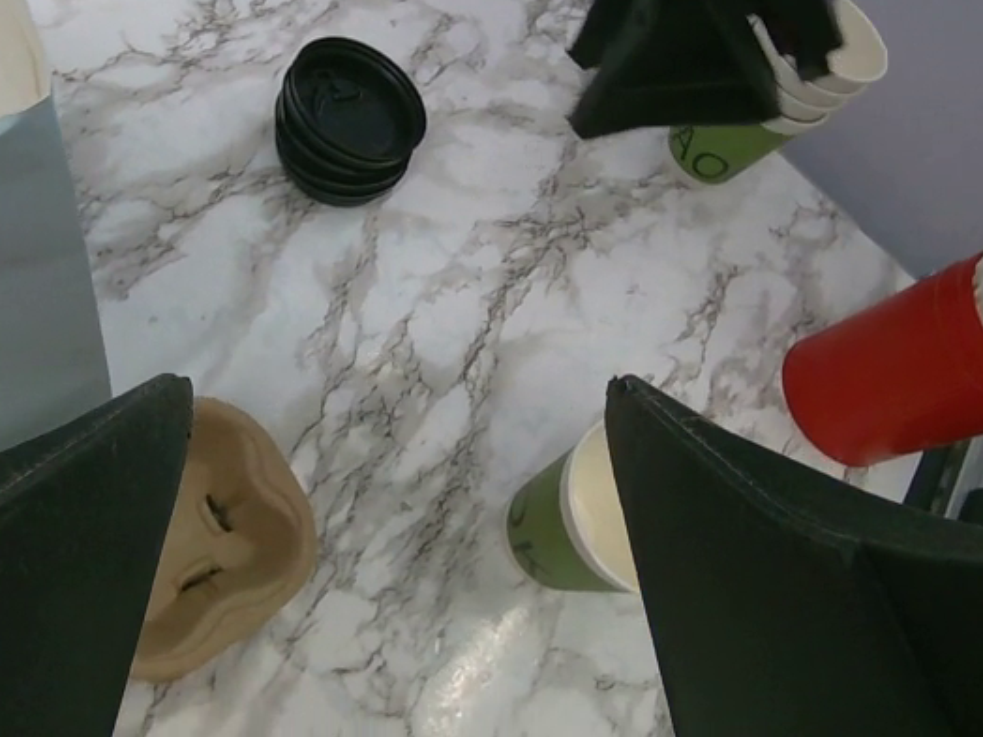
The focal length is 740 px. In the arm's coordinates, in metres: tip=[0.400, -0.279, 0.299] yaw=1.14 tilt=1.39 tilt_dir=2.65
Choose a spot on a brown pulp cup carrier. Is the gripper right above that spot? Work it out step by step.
Brown pulp cup carrier: pixel (241, 544)
Spot straight below the gripper: (260, 568)
Error right in the picture ≈ -0.008 m
Error up in the picture ≈ 0.014 m
Picture right, in the arm's axes = (cos(yaw), sin(yaw)) = (cos(1.14), sin(1.14)) = (0.418, 0.909)
Picture up, in the arm's axes = (-sin(yaw), cos(yaw)) = (-0.909, 0.418)
Move = error right * picture right + error up * picture up = -0.008 * (0.418, 0.909) + 0.014 * (-0.909, 0.418) = (-0.016, -0.001) m
New position = tip + move = (0.400, -0.279) + (-0.016, -0.001) = (0.384, -0.280) m
Distance to move = sqrt((-0.016)^2 + (-0.001)^2) = 0.016 m
Lined up (within 0.02 m)? 0.016 < 0.02, so yes
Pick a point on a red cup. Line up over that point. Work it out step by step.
Red cup: pixel (907, 376)
Spot straight below the gripper: (260, 568)
Error right in the picture ≈ 0.392 m
Error up in the picture ≈ 0.127 m
Picture right, in the arm's axes = (cos(yaw), sin(yaw)) = (cos(1.14), sin(1.14)) = (0.418, 0.909)
Picture up, in the arm's axes = (-sin(yaw), cos(yaw)) = (-0.909, 0.418)
Move = error right * picture right + error up * picture up = 0.392 * (0.418, 0.909) + 0.127 * (-0.909, 0.418) = (0.048, 0.409) m
New position = tip + move = (0.400, -0.279) + (0.048, 0.409) = (0.448, 0.130) m
Distance to move = sqrt(0.048^2 + 0.409^2) = 0.412 m
Lined up to begin with (within 0.02 m)? 0.412 >= 0.02, so no
